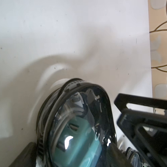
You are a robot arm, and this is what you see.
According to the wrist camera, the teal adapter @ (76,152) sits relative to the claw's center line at 0.6 centimeters down.
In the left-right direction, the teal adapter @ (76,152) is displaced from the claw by 0.4 centimeters right.
